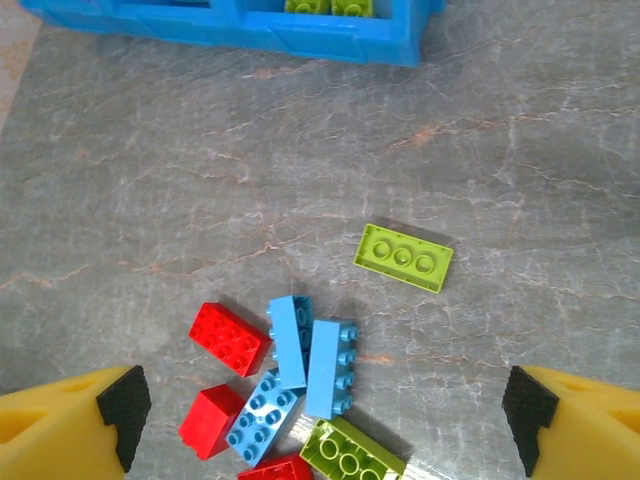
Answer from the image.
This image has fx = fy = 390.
the point at [255, 280] to the lone yellow-green brick near [404, 258] straight line (millimetres) = 127
the point at [38, 342] z-depth (millimetres) = 416
the lone yellow-green brick near [404, 258] z-depth (millimetres) = 278
range to the counter near [520, 130] (millimetres) = 270
farther one between the point at [255, 280] and the point at [18, 165] = point at [18, 165]
viewer distance to the point at [243, 368] (millimetres) = 298
the point at [317, 34] depth value (millimetres) = 285
the point at [35, 282] depth from viewpoint (millimetres) = 434
